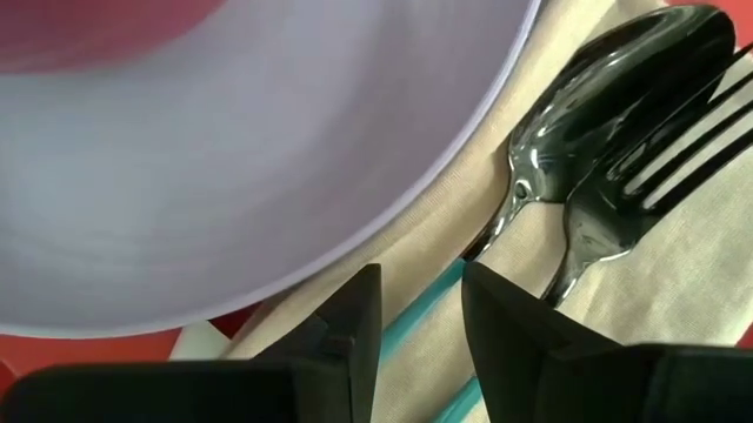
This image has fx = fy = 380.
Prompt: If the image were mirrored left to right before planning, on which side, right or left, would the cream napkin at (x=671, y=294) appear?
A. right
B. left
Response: B

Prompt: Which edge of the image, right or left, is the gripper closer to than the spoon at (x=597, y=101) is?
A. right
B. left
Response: B

